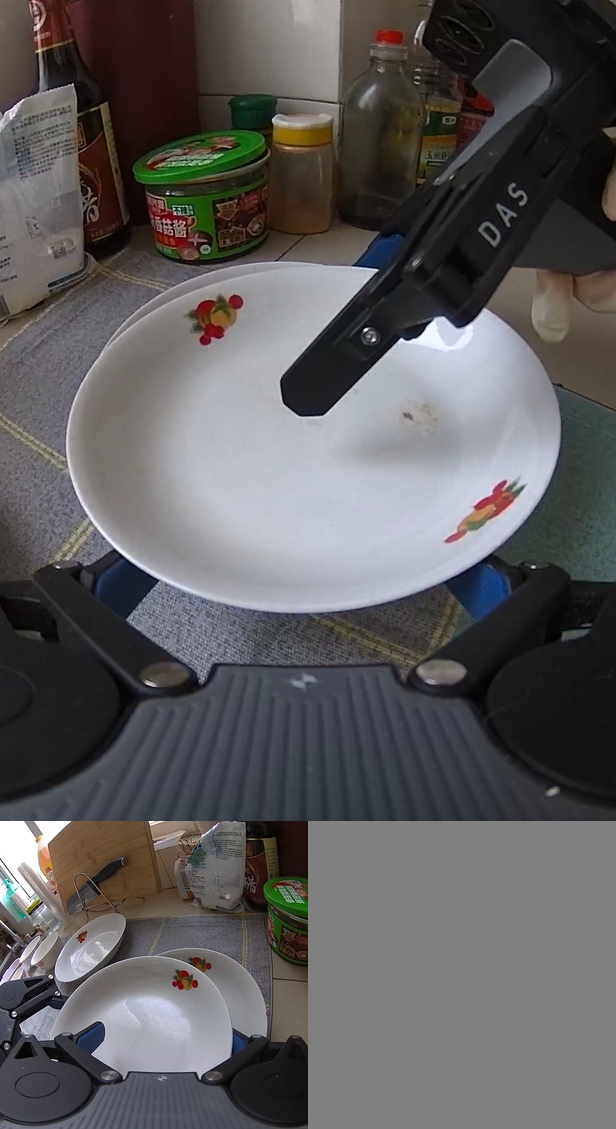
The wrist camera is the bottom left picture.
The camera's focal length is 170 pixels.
Judge whether the green-lidded jar seen at <303, 921> lies more than 230 mm away from the camera.
No
Judge whether the spot at <97, 997> lies more than 100 mm away from the camera.
Yes
Judge whether the grey mat seen at <204, 932> lies more than 100 mm away from the camera.
Yes
Judge whether the spot at <301, 1017> lies more than 75 mm away from the camera.
Yes
